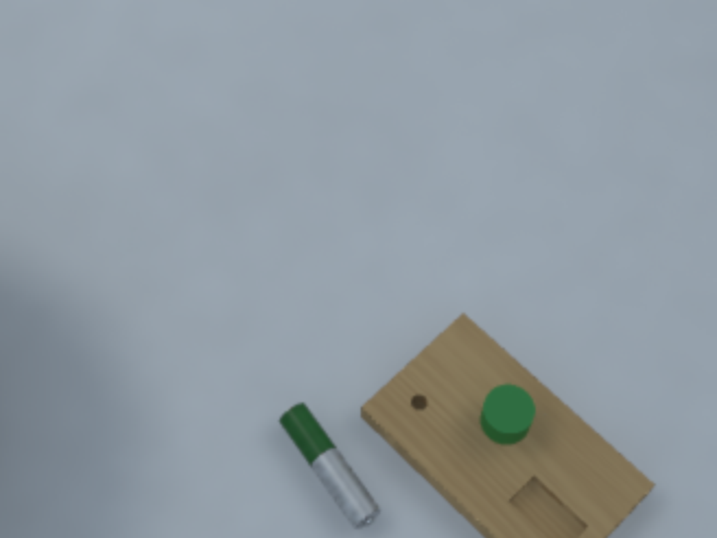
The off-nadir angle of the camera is 27°.
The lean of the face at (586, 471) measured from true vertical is 90°.
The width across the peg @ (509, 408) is 0.017 metres.
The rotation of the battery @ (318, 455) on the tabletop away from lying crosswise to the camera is 55°.
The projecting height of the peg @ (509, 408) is 0.012 metres.
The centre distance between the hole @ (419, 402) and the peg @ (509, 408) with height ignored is 0.029 metres.
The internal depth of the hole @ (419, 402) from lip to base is 0.006 metres.
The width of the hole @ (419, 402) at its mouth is 0.006 metres.
